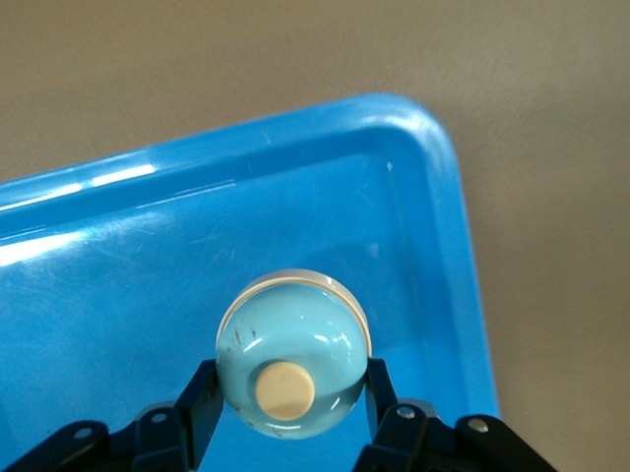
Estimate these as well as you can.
How far apart are point (330, 204) and the blue bell located at (292, 365) in real space, point to point? Answer in inches. A rough figure will do. 4 in
What is the distance between the camera and the blue bell located at (292, 365)? Answer in inches. A rough figure will do. 5 in
Tell me if point (560, 35) is beyond 4 in from the camera. yes
